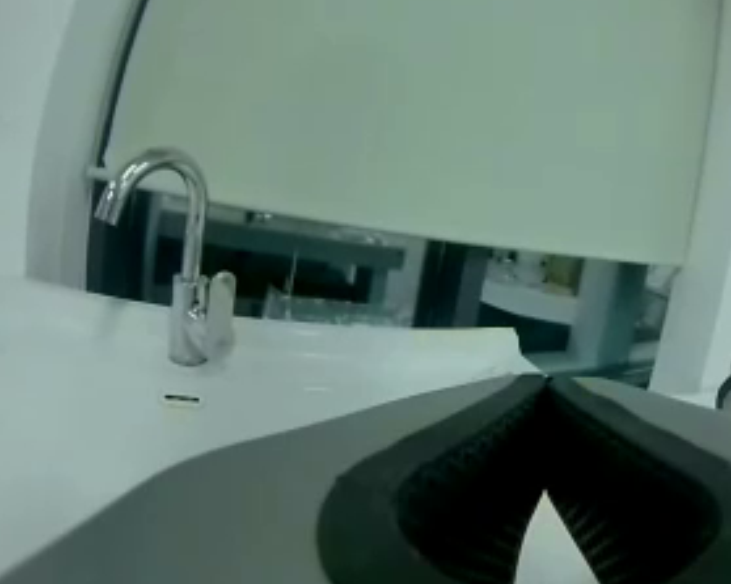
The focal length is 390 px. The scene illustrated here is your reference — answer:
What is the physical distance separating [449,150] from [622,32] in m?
0.614

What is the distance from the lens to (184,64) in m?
0.646

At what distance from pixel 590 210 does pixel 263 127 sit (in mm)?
781

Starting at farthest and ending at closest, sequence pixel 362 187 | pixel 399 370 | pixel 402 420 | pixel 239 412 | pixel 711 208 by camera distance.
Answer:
1. pixel 711 208
2. pixel 362 187
3. pixel 399 370
4. pixel 239 412
5. pixel 402 420

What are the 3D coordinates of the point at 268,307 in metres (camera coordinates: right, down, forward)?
(-0.214, 0.037, 0.956)

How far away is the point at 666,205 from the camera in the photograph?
36.84 inches

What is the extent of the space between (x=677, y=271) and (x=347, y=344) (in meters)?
1.115

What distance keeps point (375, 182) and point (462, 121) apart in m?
0.219

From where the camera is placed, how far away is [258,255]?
1.344 metres

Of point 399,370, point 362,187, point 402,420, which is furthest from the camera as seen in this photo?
point 362,187

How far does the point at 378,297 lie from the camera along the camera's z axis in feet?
4.697

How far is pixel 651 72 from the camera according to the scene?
0.783 meters

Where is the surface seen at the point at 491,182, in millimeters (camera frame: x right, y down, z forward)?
(261, -234, 806)

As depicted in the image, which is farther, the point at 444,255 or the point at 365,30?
the point at 444,255

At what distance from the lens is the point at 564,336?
1638 millimetres

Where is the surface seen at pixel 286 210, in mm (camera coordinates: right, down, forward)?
(-146, -142, 754)

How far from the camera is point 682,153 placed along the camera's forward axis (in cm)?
89.0

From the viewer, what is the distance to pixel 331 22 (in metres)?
0.653

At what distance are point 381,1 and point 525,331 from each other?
54.34 inches

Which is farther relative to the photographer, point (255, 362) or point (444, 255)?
point (444, 255)

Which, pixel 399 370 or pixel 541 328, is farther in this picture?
pixel 541 328

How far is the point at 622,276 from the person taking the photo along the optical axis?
4.360 feet

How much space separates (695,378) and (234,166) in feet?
4.572
